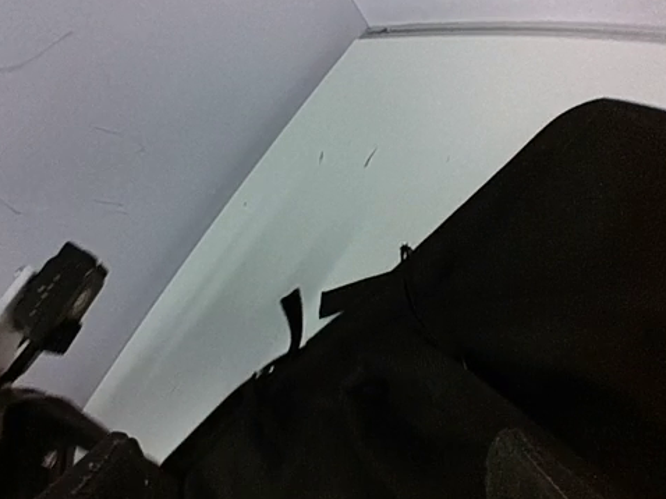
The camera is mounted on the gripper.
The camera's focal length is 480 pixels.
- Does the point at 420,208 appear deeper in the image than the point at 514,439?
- Yes.
